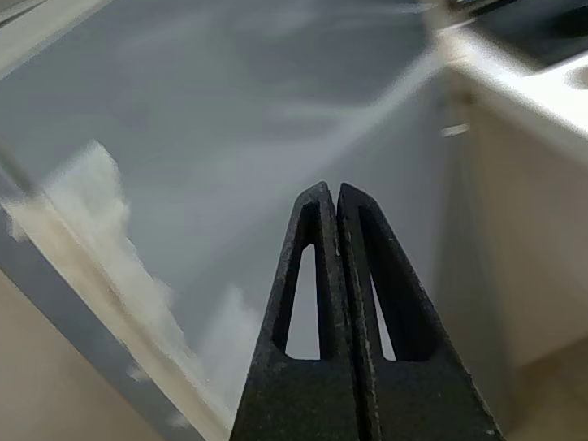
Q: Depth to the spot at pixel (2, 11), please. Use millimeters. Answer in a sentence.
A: From the lens, the spot at pixel (2, 11) is about 526 mm away.
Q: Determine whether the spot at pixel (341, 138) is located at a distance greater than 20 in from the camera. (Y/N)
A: Y.
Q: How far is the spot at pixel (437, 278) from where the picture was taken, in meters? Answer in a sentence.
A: Measured from the camera, the spot at pixel (437, 278) is 0.825 m away.
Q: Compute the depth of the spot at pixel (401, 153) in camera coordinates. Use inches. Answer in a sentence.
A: The range from the camera to the spot at pixel (401, 153) is 27.7 in.
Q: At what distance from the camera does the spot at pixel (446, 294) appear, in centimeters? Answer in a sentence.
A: Looking through the camera, the spot at pixel (446, 294) is about 84.9 cm away.
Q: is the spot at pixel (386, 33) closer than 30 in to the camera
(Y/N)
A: Y.
